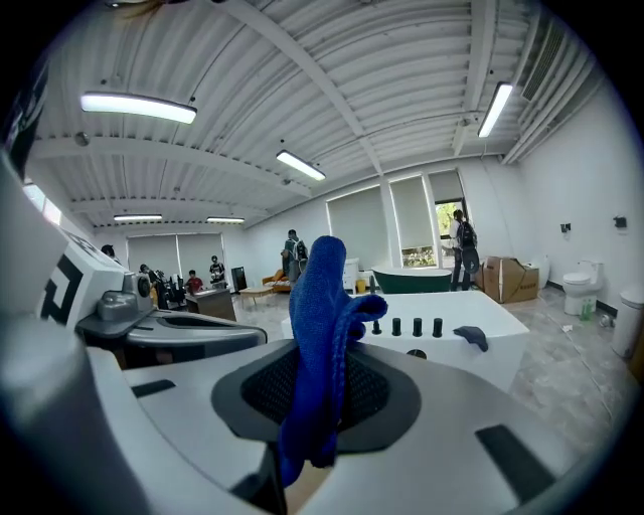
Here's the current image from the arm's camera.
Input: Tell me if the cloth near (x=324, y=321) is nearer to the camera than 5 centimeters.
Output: No
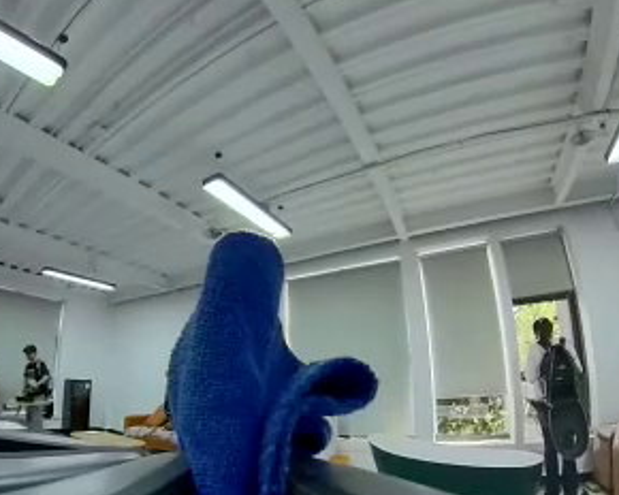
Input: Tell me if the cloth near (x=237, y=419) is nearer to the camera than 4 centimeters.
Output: No
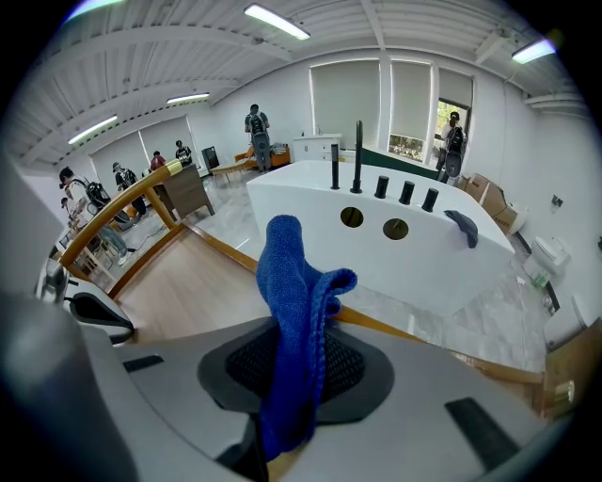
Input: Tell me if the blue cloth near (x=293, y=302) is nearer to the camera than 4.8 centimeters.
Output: No
